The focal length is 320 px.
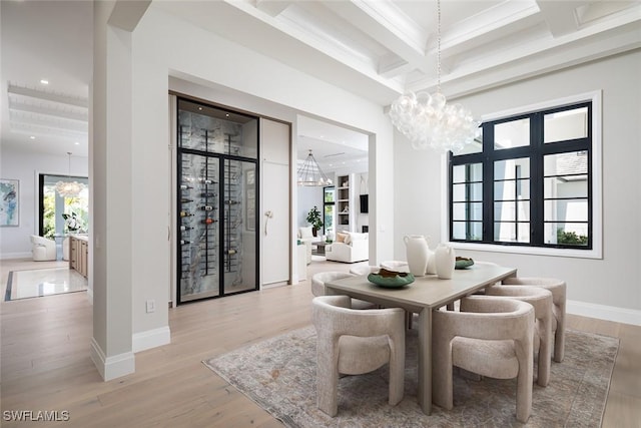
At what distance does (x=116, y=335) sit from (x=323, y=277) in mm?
1661

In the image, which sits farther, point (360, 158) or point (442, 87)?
point (360, 158)

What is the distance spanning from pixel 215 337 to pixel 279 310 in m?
1.09

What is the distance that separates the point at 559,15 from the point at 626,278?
2.93 metres

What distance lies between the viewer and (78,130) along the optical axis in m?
7.42

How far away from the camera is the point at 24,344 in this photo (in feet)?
10.1

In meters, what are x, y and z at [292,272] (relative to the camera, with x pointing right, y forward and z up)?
(-0.49, 5.75, -1.04)

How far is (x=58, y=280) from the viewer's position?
622cm

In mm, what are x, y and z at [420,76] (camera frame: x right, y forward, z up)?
(1486, 4789, 2046)

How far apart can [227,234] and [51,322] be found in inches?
91.7

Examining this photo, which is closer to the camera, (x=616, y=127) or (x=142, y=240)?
(x=142, y=240)

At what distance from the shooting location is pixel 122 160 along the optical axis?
2.45 m

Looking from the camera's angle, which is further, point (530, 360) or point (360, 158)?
point (360, 158)

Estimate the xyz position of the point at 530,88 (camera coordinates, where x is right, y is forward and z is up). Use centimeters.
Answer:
(279, 427, 167)

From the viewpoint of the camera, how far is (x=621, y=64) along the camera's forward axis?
3.62 meters

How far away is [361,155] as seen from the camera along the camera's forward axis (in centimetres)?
1036

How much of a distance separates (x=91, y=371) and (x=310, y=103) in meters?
3.64

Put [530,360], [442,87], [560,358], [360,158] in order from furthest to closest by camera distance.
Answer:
[360,158]
[442,87]
[560,358]
[530,360]

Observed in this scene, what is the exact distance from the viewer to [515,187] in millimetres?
4516

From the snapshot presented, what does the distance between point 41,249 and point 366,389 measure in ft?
33.7

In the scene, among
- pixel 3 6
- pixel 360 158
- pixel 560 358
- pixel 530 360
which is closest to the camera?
pixel 530 360

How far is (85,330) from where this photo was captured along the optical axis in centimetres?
348

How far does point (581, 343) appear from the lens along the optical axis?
3.05 m
